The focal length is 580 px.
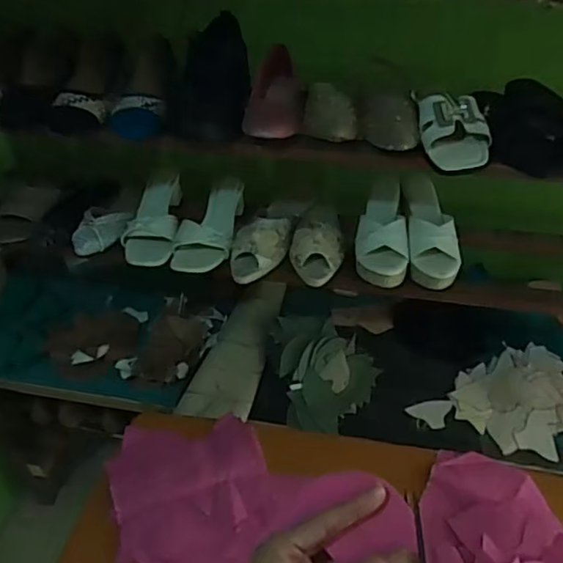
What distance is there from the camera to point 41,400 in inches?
49.02

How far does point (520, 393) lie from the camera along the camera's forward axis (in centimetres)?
99.5

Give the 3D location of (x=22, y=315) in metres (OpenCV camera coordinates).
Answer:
(-0.516, 0.068, 1.157)

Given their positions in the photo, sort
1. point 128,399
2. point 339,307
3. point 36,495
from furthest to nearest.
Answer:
point 36,495, point 339,307, point 128,399

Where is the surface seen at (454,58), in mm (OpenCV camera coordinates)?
(316, -408, 1064)

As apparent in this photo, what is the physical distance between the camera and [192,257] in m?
0.955

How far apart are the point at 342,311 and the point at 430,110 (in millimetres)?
512

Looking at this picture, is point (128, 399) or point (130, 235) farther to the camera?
point (128, 399)

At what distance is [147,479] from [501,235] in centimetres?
73.9

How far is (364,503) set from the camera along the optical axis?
390 mm

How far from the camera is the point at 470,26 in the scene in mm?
1037

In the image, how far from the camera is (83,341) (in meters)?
1.119

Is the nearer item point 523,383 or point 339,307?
point 523,383

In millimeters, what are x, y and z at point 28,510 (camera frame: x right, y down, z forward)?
(-644, 584, 1483)

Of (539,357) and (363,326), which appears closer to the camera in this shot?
(539,357)

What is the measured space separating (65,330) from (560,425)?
907 mm

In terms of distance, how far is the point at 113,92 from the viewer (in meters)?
0.855

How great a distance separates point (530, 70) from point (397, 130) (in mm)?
459

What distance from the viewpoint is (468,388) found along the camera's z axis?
3.412ft

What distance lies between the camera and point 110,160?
1302 millimetres

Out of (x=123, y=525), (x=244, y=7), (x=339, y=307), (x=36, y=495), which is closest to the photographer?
(x=123, y=525)

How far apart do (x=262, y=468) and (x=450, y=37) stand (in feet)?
2.675

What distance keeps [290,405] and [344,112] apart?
1.661ft
